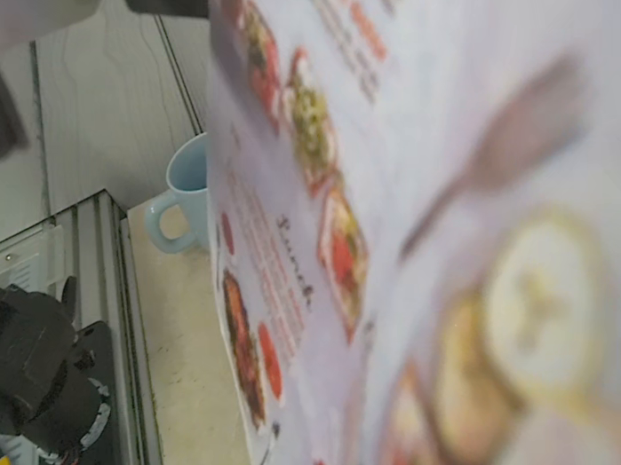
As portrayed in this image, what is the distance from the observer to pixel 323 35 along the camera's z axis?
0.072 metres

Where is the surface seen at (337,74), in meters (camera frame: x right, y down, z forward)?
(0.003, -0.018, 0.072)

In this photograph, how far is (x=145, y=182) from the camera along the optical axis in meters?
0.754

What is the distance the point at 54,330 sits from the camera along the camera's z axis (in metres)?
0.462

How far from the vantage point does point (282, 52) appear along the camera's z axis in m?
0.087

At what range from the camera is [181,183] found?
1.951ft

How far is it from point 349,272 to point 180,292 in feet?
1.749

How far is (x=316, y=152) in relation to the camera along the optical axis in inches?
3.42

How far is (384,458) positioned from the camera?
79 millimetres

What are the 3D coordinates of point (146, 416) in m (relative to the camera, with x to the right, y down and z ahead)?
(-0.139, 0.146, 0.528)

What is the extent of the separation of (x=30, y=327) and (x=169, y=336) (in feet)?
0.476

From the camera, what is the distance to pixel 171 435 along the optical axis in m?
0.506

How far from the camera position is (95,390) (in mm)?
522

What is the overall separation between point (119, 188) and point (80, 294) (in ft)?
0.529

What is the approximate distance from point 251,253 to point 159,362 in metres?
0.456

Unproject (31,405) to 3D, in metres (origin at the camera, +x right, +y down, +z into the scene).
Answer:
(-0.202, 0.116, 0.452)
